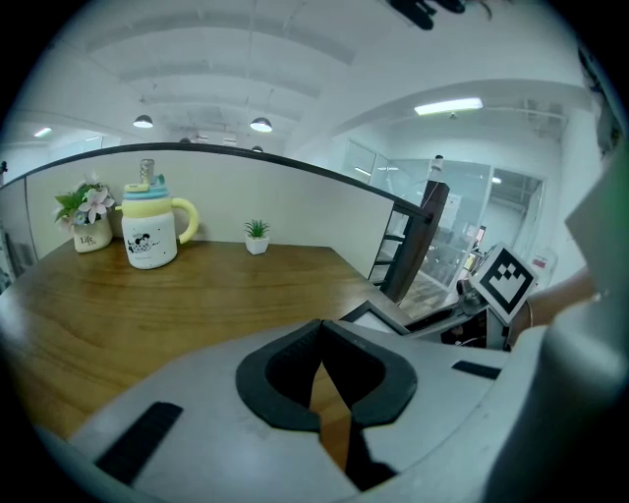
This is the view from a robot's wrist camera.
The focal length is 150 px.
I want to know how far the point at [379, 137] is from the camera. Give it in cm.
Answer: 298.4
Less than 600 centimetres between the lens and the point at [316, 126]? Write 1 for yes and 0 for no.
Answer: 1
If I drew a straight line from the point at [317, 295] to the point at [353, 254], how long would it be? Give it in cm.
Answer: 39.3
